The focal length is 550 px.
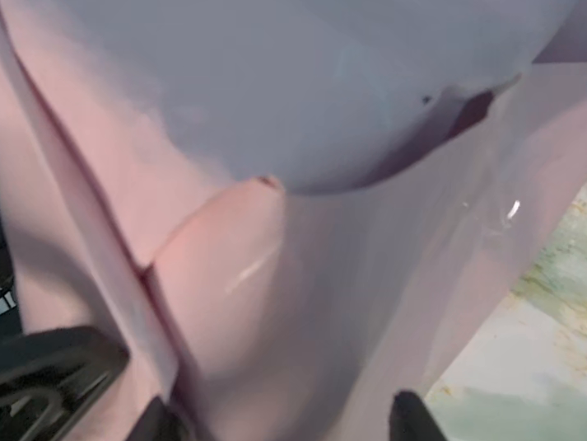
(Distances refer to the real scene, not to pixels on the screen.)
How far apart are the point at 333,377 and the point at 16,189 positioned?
7.2 centimetres

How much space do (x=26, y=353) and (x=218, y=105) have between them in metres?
0.063

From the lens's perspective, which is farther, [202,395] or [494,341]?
[494,341]

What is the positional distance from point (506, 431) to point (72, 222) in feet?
0.636

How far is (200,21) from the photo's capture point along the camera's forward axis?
87mm

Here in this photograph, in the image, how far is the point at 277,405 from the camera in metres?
0.089

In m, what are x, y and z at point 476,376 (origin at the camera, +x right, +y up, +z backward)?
(0.071, -0.054, -0.230)

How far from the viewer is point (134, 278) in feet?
0.298

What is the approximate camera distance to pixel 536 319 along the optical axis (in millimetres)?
201

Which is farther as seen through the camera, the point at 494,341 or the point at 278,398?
the point at 494,341

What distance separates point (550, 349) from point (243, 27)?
6.52 inches

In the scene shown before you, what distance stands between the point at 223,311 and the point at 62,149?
0.042 metres

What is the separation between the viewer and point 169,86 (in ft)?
0.247

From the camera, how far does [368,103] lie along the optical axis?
77 mm

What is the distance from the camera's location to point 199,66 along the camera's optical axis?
7.9 cm

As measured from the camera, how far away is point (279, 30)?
8.7 centimetres

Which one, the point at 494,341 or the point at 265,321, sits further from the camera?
the point at 494,341

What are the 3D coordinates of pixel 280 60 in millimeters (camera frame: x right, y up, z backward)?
(-2, 23, -81)

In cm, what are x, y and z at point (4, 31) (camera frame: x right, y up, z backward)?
(-5.4, 3.3, -9.7)

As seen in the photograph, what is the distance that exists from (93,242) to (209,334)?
27 millimetres

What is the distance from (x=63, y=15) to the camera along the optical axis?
87 mm
